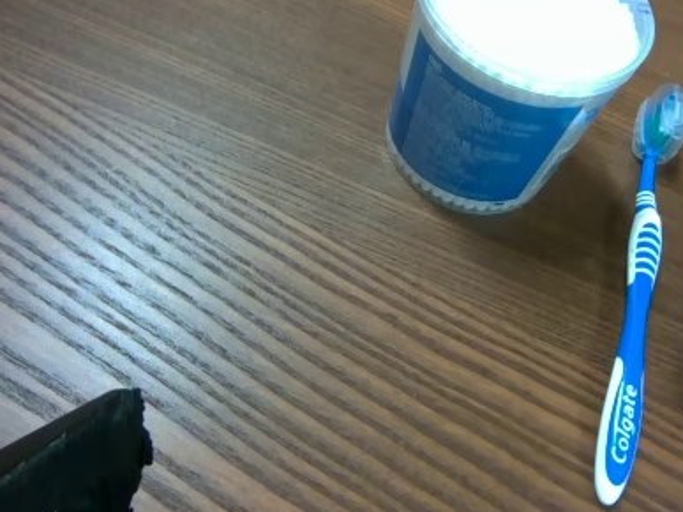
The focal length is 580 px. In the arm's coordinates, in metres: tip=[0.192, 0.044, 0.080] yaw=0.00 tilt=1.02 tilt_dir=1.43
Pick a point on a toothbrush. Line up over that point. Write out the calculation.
Toothbrush: at (664, 110)
Going straight down, the gripper lands at: (352, 485)
Gap right in the image ≈ 0.131 m
Gap up in the image ≈ 0.159 m
Image right, in the arm's axes = (cos(yaw), sin(yaw)) = (cos(0.00), sin(0.00)) = (1.000, 0.000)
Image up, in the arm's axes = (-sin(yaw), cos(yaw)) = (0.000, 1.000)
Move = gap right * image right + gap up * image up = 0.131 * (1.000, 0.000) + 0.159 * (0.000, 1.000) = (0.131, 0.159) m
Target = tip + move = (0.192, 0.044) + (0.131, 0.159) = (0.323, 0.203) m
Distance to move = sqrt(0.131^2 + 0.159^2) = 0.206 m
Already lined up (within 0.02 m)? 0.206 >= 0.02, so no
